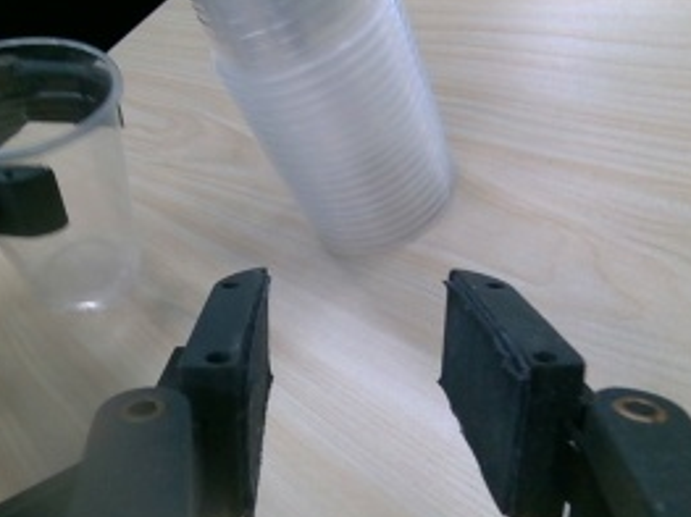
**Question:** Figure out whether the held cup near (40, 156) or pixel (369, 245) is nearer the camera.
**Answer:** held cup near (40, 156)

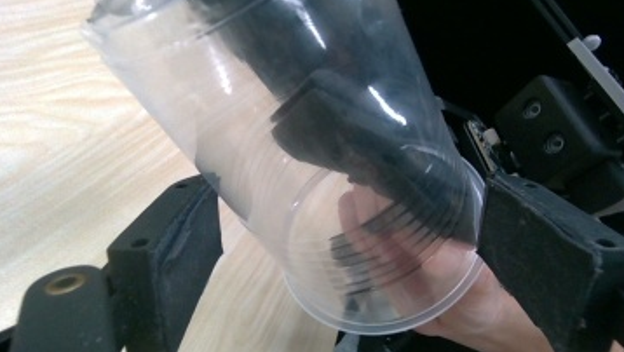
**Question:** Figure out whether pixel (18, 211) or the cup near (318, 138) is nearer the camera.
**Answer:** cup near (318, 138)

